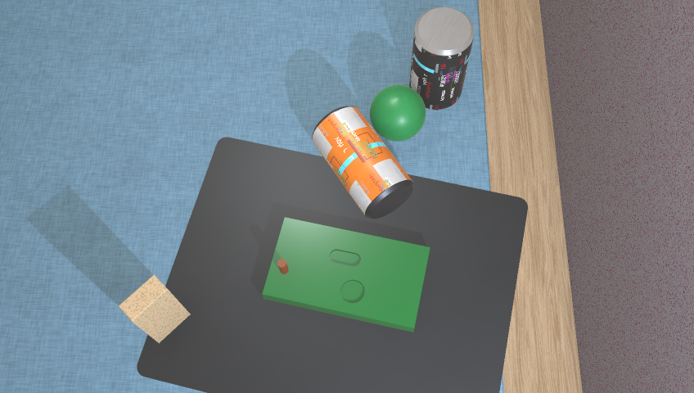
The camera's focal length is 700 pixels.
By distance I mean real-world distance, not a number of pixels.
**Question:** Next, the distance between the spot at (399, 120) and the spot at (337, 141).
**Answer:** 0.076 m

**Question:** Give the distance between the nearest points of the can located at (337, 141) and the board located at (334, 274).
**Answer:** 0.018 m

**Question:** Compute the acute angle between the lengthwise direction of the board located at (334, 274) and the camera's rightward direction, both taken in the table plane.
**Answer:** 13 degrees

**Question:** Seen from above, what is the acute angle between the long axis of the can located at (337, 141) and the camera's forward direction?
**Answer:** 29 degrees

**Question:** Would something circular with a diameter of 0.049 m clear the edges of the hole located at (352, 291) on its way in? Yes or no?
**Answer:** no

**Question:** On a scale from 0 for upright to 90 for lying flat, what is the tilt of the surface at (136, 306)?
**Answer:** 90 degrees

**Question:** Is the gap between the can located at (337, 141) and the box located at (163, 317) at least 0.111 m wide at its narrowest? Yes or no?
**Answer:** yes

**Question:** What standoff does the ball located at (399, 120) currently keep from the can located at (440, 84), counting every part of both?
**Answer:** 0.008 m

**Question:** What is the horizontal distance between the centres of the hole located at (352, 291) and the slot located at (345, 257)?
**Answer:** 0.039 m

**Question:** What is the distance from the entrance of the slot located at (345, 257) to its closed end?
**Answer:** 0.004 m

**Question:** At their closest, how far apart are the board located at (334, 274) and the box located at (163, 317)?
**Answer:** 0.082 m

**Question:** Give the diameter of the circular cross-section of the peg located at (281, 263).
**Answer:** 0.010 m

